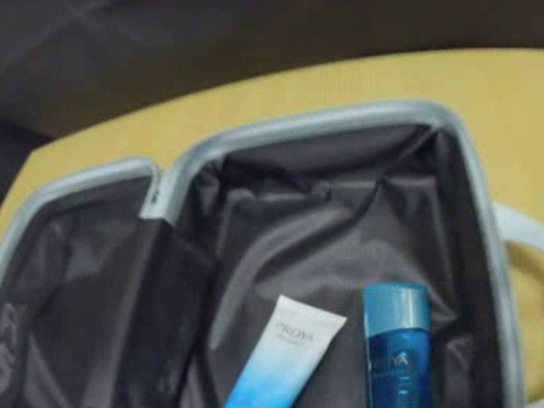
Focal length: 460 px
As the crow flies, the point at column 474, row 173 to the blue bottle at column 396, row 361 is 0.124 m.
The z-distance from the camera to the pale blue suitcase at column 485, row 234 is 0.203 m.
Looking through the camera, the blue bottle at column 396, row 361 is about 0.211 m away.
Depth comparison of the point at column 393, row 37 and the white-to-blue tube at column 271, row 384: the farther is the point at column 393, row 37.
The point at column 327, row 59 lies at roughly 0.488 m from the camera.
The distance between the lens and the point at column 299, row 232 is 0.324 m.
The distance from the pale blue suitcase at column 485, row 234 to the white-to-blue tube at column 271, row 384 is 0.155 m.
